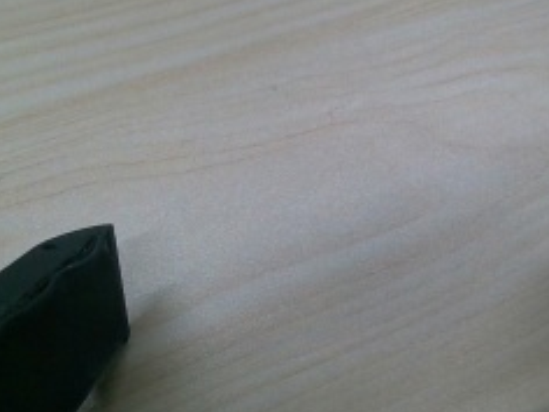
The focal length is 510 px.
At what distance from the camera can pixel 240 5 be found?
139mm

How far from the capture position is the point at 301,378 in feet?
0.301

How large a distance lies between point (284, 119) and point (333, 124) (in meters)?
0.012

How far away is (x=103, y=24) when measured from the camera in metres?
0.139

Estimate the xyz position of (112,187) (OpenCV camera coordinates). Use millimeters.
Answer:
(-35, -4, 115)

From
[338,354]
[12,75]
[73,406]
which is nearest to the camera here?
[73,406]

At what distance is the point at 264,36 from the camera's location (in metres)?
0.132

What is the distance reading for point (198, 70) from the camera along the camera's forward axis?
5.07 inches

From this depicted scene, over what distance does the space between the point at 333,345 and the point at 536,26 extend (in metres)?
0.098

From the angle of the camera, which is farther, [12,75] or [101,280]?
[12,75]

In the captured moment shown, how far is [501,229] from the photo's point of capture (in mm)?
101

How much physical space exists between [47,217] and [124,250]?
0.019 metres

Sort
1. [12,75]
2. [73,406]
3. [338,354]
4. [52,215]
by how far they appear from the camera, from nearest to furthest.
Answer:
[73,406] < [338,354] < [52,215] < [12,75]

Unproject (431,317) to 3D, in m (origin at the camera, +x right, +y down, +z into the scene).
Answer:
(0.030, 0.021, 0.094)

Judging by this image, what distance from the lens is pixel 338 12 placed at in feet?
0.441

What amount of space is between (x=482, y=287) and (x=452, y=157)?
0.031 meters

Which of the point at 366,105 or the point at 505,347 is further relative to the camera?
the point at 366,105

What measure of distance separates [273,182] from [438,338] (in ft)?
0.155

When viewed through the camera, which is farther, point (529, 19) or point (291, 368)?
point (529, 19)

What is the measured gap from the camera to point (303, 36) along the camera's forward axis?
13.1 cm

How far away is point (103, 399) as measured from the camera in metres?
0.094

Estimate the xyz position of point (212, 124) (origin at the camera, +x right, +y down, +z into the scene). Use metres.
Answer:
(-0.014, -0.019, 0.121)
